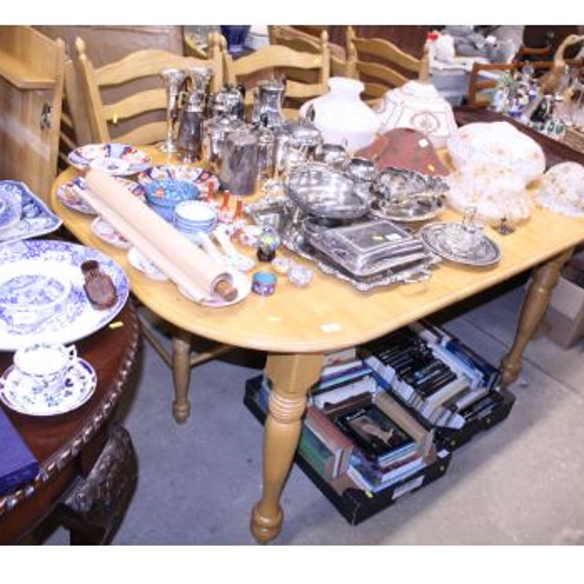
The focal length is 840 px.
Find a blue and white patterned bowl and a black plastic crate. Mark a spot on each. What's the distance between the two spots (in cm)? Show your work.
Blue and white patterned bowl: pixel (27, 296), depth: about 155.3 cm
Black plastic crate: pixel (344, 484), depth: about 219.1 cm
Gap across the image: about 76.0 cm
Depth gap = 219.1 - 155.3 = 63.8 cm
Distance = sqrt(gap across the image^2 + depth gap^2) = sqrt(76.0^2 + 63.8^2) = 99.2 cm
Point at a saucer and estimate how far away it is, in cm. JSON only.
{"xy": [49, 402], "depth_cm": 141.8}
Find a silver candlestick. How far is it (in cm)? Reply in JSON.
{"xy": [172, 105], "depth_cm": 219.0}
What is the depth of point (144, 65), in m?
2.257
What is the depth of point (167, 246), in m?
1.676
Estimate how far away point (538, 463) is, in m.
2.457
